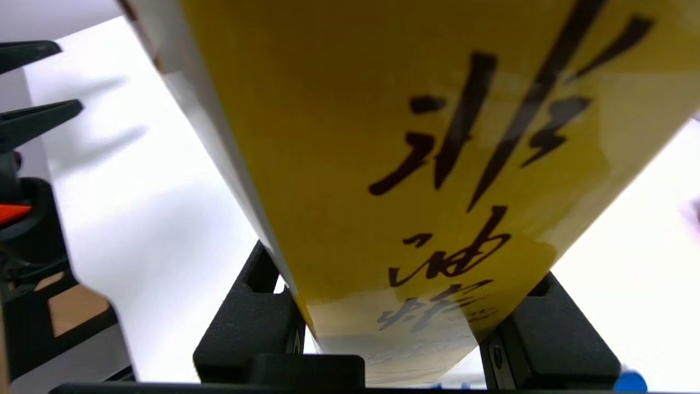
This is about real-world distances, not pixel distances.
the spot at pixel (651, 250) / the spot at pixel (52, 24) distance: 79.2 cm.
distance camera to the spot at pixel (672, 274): 29.3 cm.
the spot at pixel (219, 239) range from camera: 32.6 cm.
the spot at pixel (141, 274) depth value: 31.1 cm.
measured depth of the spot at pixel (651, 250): 30.5 cm.
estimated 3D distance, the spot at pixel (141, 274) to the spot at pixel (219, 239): 7.2 cm.
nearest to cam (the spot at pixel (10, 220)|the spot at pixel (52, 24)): The spot at pixel (10, 220).
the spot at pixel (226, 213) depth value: 34.1 cm.
